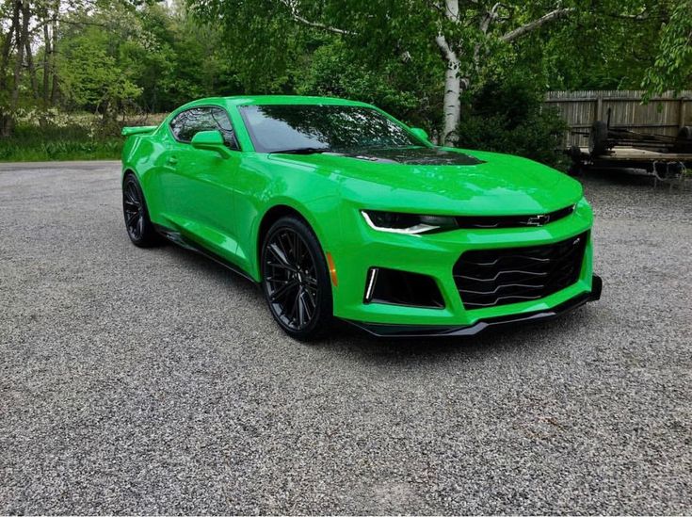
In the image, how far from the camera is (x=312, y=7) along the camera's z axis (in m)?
11.1

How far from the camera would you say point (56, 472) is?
2.38m

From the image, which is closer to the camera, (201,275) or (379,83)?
(201,275)

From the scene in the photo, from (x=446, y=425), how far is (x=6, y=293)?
375 cm

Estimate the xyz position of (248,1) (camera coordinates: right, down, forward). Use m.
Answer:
(-1.82, -4.78, 11.41)

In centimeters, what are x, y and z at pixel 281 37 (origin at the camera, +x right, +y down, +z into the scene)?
(-127, -433, 1200)

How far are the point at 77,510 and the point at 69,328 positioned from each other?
209 cm

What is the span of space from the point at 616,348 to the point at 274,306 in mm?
2063

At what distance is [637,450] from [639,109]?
1634 centimetres

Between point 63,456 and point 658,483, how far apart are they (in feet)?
7.57

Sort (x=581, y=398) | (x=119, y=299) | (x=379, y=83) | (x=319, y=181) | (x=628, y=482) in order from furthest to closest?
(x=379, y=83), (x=119, y=299), (x=319, y=181), (x=581, y=398), (x=628, y=482)

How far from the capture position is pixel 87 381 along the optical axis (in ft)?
10.5

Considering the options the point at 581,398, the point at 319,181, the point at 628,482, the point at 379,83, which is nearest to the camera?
the point at 628,482

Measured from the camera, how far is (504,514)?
2102 millimetres

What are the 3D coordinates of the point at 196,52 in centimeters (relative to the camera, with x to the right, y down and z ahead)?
(-1207, -1662, 4944)

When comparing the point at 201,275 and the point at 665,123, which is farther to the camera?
the point at 665,123

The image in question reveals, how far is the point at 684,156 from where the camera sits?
10273 millimetres

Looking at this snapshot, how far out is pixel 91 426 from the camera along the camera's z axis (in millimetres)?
2730

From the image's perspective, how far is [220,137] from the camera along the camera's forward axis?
4242mm

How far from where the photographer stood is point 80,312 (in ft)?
14.2

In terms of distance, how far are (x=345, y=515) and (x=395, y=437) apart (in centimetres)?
55

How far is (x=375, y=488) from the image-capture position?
227cm

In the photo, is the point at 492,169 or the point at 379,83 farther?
the point at 379,83
